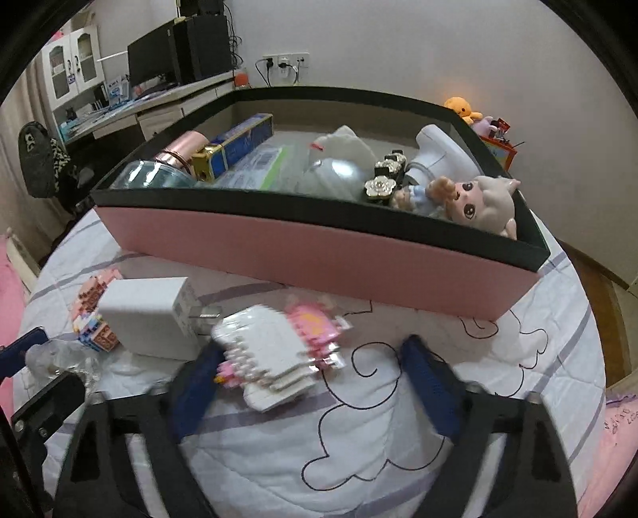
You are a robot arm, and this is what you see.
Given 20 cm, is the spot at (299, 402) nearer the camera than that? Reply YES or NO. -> YES
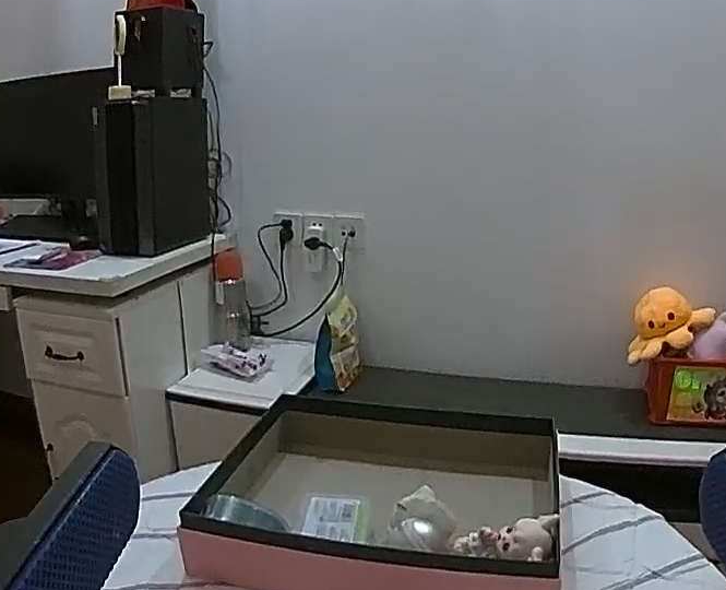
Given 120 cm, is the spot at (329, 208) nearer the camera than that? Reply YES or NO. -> NO
